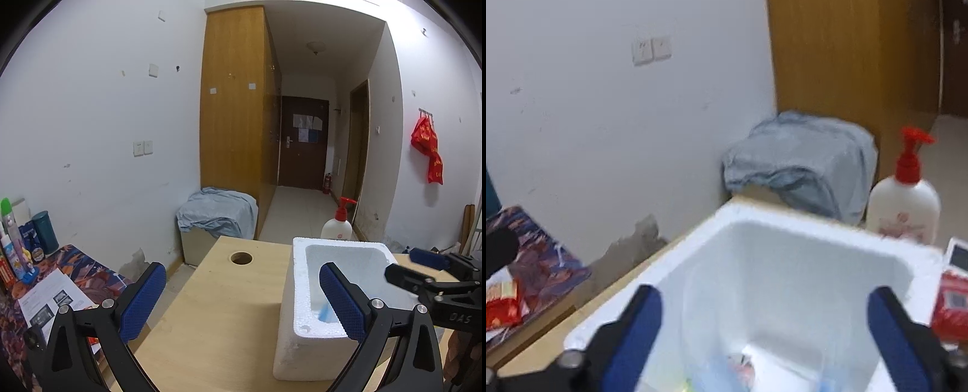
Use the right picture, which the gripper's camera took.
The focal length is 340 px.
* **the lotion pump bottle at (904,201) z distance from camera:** 11.8 inches
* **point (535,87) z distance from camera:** 33.6 inches
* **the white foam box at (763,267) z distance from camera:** 10.5 inches
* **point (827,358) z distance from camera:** 10.5 inches
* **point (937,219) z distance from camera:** 11.7 inches
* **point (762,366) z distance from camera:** 11.4 inches
